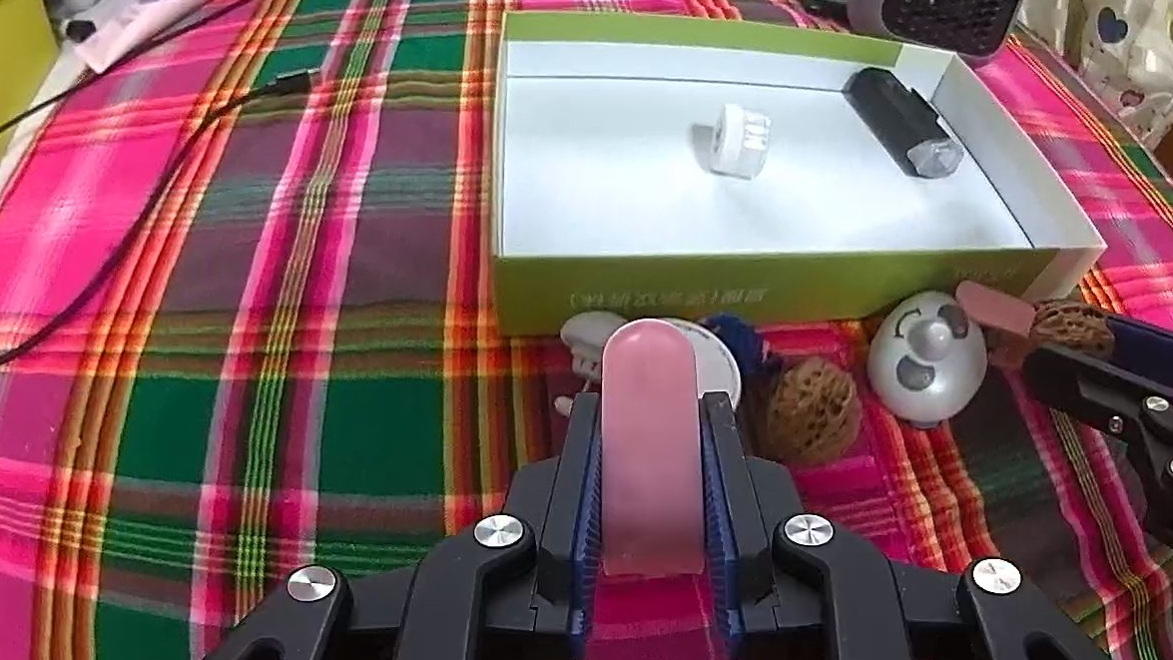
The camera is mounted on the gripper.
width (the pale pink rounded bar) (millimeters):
17
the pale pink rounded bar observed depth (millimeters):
104
